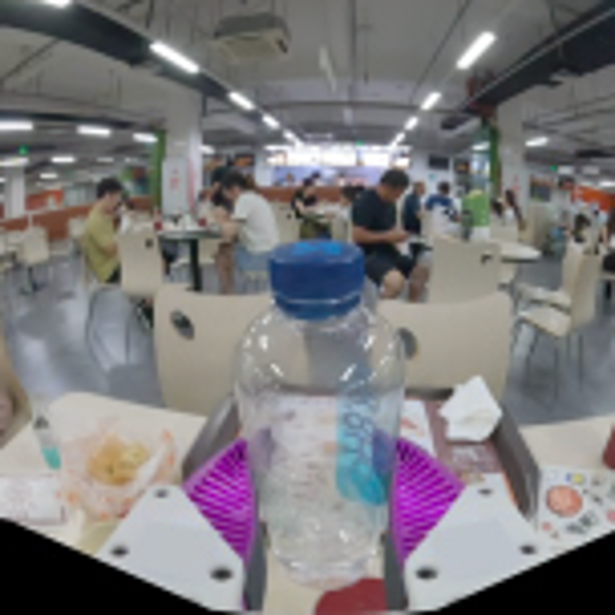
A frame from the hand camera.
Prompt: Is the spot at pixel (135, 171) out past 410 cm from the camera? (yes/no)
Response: Yes

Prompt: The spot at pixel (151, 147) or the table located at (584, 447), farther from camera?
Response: Measured from the camera, the farther of the spot at pixel (151, 147) and the table located at (584, 447) is the spot at pixel (151, 147).

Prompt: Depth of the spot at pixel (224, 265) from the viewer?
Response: The z-distance from the camera to the spot at pixel (224, 265) is 292 cm.

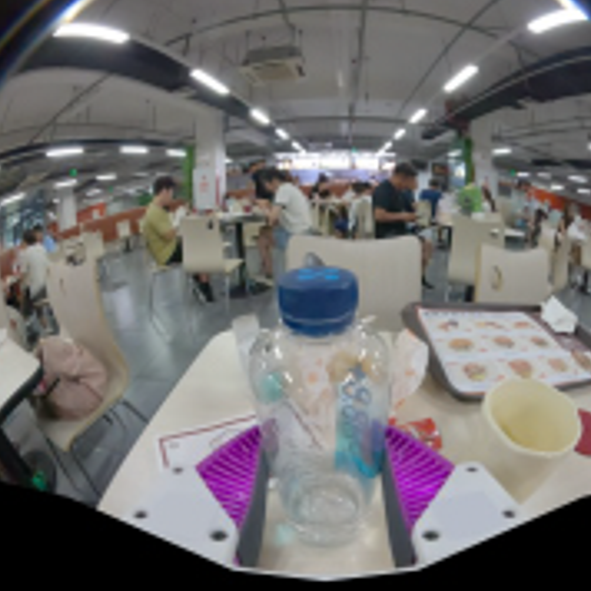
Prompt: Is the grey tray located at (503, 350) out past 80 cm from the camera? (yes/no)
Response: No

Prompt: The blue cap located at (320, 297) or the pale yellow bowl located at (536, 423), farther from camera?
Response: Measured from the camera, the farther of the blue cap located at (320, 297) and the pale yellow bowl located at (536, 423) is the pale yellow bowl.

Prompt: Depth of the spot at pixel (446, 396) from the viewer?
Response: The z-distance from the camera to the spot at pixel (446, 396) is 31 cm.

